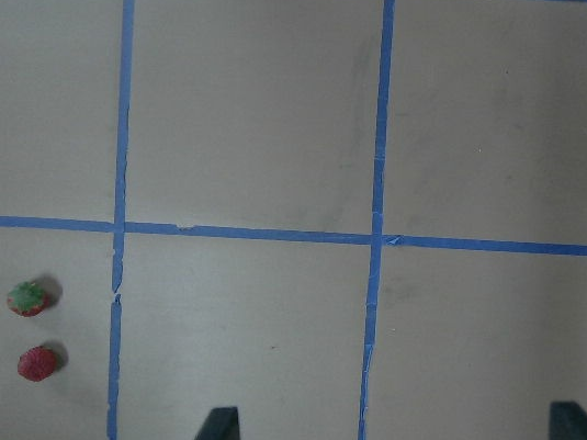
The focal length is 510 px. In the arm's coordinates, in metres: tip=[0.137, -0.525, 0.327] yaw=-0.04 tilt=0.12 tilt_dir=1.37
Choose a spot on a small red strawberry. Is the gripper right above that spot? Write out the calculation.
Small red strawberry: at (27, 297)
Going straight down, the gripper lands at: (363, 297)
Offset right in the image ≈ -0.304 m
Offset up in the image ≈ 0.011 m
Image right, in the arm's axes = (cos(yaw), sin(yaw)) = (cos(-0.04), sin(-0.04)) = (0.999, -0.040)
Image up, in the arm's axes = (-sin(yaw), cos(yaw)) = (0.040, 0.999)
Move = offset right · image right + offset up · image up = -0.304 · (0.999, -0.040) + 0.011 · (0.040, 0.999) = (-0.303, 0.023) m
Target = tip + move = (0.137, -0.525) + (-0.303, 0.023) = (-0.166, -0.502) m
Length of the move = √((-0.303)² + 0.023²) = 0.304 m
Lined up (within 0.02 m)? 0.304 ≥ 0.02, so no
